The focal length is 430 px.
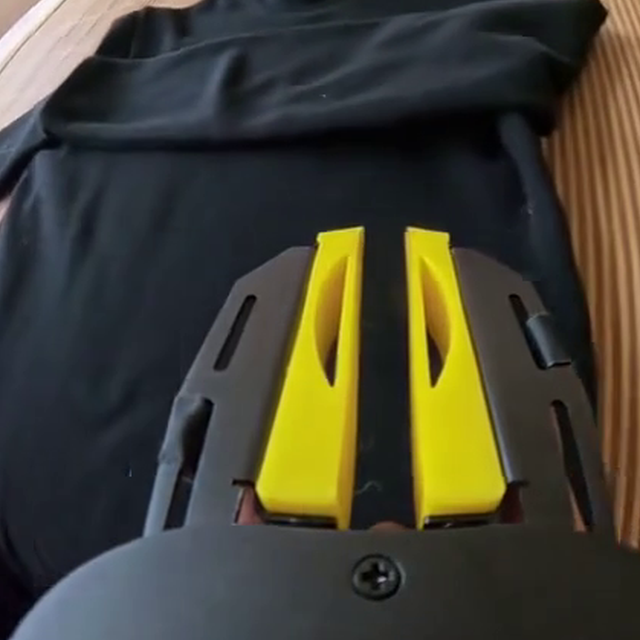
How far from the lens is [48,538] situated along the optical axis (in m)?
0.211

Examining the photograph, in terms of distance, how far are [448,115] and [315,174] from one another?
0.086m

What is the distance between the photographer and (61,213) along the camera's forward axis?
0.995ft

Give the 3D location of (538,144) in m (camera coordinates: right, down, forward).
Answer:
(0.117, -0.092, 0.196)

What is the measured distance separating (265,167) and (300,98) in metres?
0.057

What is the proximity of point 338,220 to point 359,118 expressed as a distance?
0.219ft

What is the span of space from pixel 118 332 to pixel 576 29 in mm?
366

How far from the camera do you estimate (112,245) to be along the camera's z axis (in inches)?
10.73

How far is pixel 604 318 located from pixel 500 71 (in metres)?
0.154

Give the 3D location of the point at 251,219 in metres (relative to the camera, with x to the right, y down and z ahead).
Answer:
(-0.041, -0.058, 0.245)

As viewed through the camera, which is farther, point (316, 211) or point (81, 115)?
point (81, 115)

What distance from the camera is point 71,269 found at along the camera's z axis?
277 millimetres

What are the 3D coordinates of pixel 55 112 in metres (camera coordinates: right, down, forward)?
(-0.256, -0.181, 0.333)

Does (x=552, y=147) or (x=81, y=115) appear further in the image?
(x=81, y=115)

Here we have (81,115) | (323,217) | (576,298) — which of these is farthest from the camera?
(81,115)

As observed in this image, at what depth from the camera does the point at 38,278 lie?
11.25 inches

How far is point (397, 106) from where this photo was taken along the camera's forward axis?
0.224m

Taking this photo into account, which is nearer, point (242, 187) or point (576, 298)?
point (576, 298)

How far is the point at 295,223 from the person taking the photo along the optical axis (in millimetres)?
235

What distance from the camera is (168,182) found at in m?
0.278

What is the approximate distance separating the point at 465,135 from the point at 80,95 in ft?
1.173

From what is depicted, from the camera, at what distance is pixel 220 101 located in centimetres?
28.5

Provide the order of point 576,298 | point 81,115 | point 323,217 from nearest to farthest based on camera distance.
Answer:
point 576,298
point 323,217
point 81,115
